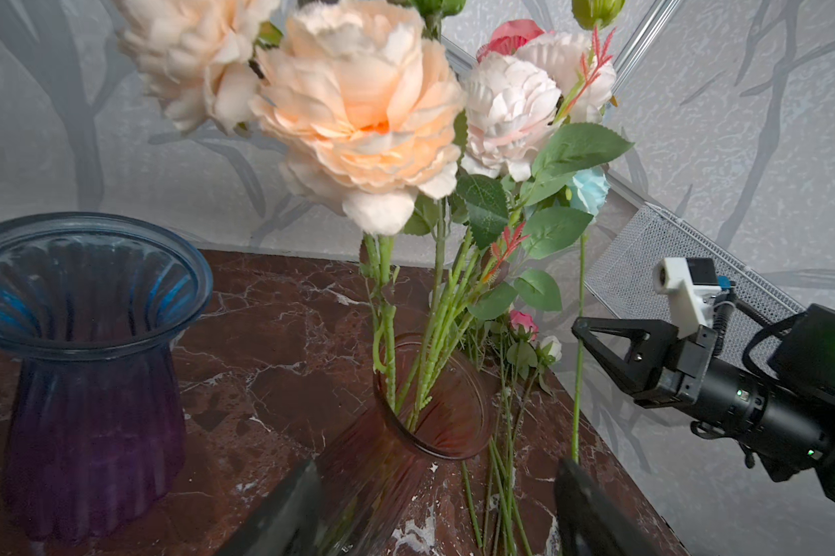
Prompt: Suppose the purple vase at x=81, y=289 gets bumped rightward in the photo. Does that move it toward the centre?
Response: yes

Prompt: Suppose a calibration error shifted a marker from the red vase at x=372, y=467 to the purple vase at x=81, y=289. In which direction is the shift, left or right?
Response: left

